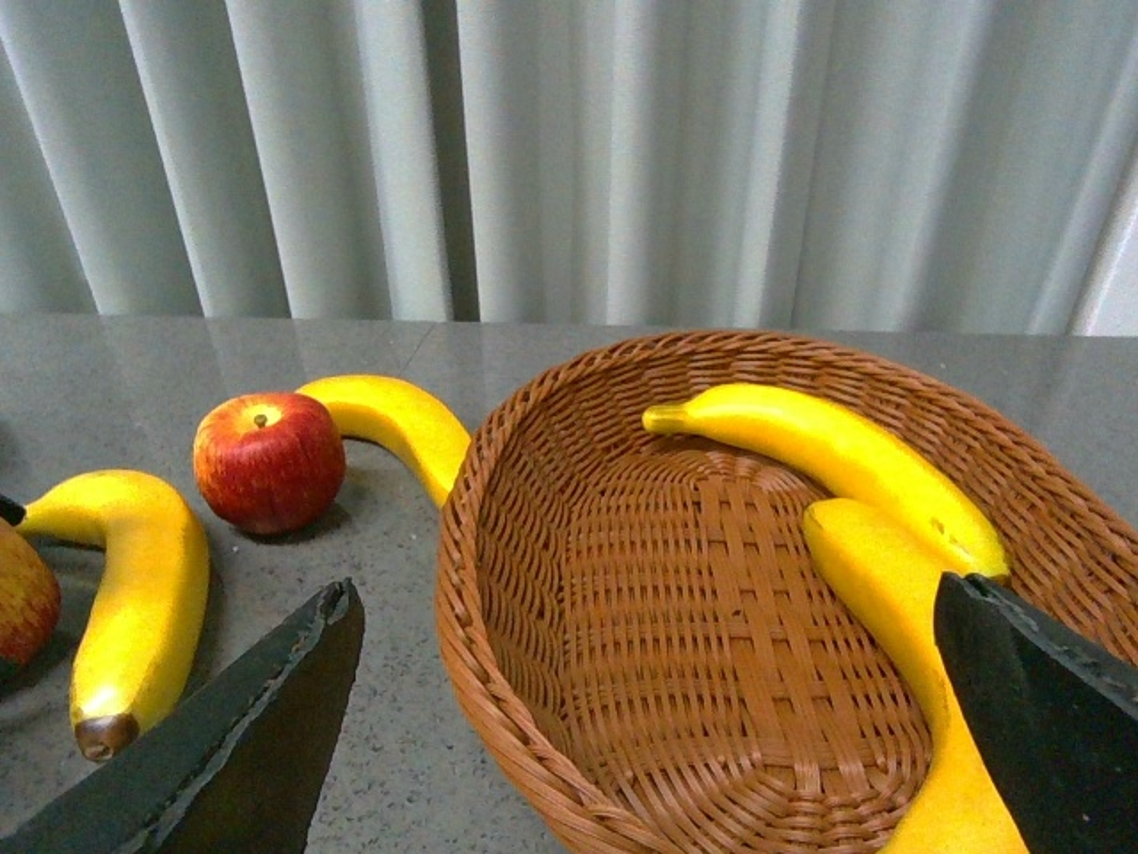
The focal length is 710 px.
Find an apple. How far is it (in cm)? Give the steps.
Location: (271, 463)
Edges: (259, 394), (279, 532)
Apparent size = sqrt((279 - 259)**2 + (532 - 394)**2) = 139 px
Physical size ~ 7.1 cm
Distance from the camera = focal length * physical size / apparent size = 710 * 7.1 / 139 = 36.3 cm
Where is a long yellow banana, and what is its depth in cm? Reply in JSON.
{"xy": [136, 650], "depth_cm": 25.2}
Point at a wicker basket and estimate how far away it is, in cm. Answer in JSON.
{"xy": [662, 675], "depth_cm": 27.0}
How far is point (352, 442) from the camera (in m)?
0.441
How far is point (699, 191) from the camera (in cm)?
60.5
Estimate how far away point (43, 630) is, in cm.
28.8
